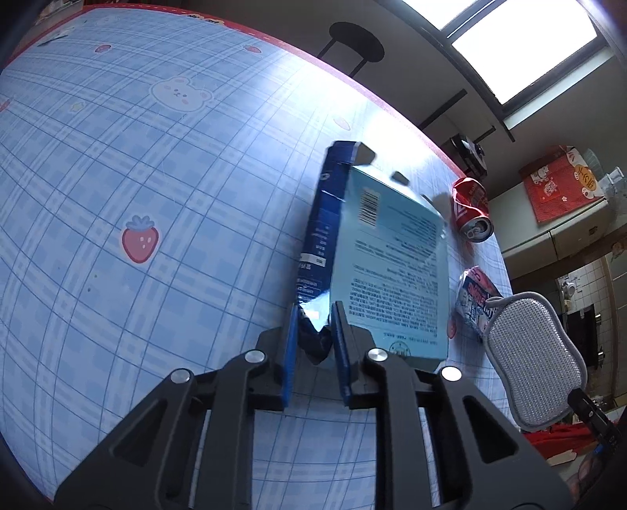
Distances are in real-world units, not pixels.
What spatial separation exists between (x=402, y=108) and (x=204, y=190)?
1.306 meters

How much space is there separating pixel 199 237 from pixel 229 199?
0.035m

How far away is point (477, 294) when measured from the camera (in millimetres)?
244

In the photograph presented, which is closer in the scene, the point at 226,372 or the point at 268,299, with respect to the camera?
the point at 226,372

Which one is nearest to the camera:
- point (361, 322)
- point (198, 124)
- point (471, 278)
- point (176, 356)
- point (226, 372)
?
point (226, 372)

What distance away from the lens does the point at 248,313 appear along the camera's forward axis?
0.134 metres

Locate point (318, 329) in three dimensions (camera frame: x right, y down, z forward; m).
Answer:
(0.002, 0.040, 0.119)

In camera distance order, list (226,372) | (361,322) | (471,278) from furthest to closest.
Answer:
1. (471,278)
2. (361,322)
3. (226,372)

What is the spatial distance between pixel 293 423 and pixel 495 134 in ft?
5.514

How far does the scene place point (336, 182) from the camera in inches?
6.47

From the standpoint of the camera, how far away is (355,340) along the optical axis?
0.088 m

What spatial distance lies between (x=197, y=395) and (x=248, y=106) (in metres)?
0.232

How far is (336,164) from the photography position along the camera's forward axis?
170 millimetres

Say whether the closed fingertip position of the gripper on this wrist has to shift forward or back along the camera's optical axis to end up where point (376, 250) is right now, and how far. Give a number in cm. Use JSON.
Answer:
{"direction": "forward", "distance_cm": 3.4}

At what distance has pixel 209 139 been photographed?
16.2 centimetres

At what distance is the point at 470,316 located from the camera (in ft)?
0.731

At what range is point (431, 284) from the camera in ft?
0.563

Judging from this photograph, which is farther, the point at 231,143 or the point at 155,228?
the point at 231,143

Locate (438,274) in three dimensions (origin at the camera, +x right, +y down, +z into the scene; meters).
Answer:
(0.102, 0.019, 0.179)

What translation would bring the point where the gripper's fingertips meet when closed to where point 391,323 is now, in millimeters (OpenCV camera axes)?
(49, 11, 13)

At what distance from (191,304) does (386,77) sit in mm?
1269

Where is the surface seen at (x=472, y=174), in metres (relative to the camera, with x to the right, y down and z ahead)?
(0.759, -0.368, 0.934)

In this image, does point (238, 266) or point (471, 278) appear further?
point (471, 278)

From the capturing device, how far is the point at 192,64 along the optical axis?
0.600 feet

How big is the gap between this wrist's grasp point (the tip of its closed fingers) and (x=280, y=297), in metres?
0.028

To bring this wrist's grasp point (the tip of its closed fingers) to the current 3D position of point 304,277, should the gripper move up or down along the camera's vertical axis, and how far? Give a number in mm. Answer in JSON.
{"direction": "up", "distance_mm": 20}

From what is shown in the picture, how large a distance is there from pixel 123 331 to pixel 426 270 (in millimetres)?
209
